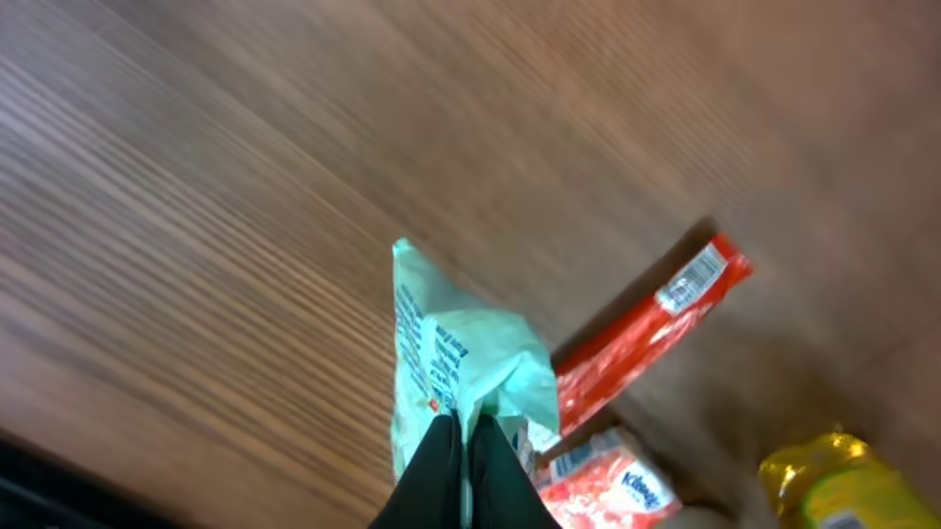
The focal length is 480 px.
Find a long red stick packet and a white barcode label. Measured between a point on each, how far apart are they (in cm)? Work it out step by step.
Long red stick packet: at (622, 350), depth ≈ 22.6 cm
White barcode label: at (700, 272), depth ≈ 21.8 cm
Gap in the image plane ≈ 5.0 cm
Depth gap = 22.6 − 21.8 = 0.8 cm
Straight-line distance = √(gap in the image plane² + depth gap²) = √(5.0² + 0.8²) = 5.1 cm
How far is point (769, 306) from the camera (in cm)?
22.8
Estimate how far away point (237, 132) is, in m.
0.20
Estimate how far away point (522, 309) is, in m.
0.23
